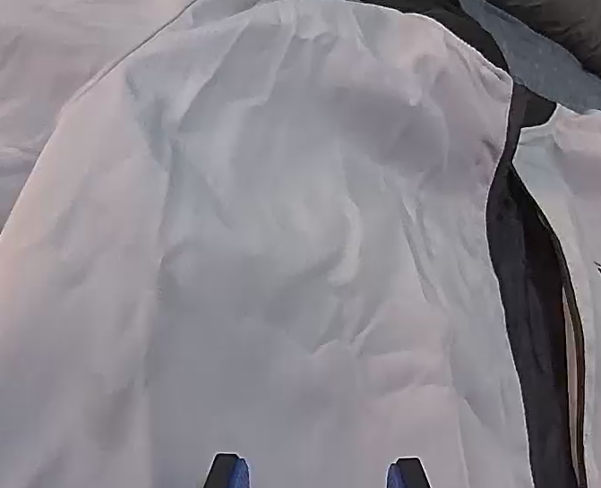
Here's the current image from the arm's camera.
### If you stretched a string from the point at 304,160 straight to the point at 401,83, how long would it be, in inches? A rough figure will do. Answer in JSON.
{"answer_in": 3}

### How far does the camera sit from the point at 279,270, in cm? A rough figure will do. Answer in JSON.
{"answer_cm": 18}

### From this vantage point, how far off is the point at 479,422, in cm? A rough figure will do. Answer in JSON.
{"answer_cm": 19}

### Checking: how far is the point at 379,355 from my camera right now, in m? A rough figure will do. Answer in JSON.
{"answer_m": 0.19}

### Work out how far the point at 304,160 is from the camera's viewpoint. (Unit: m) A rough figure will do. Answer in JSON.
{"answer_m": 0.22}

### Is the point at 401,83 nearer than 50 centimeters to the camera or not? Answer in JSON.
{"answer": true}

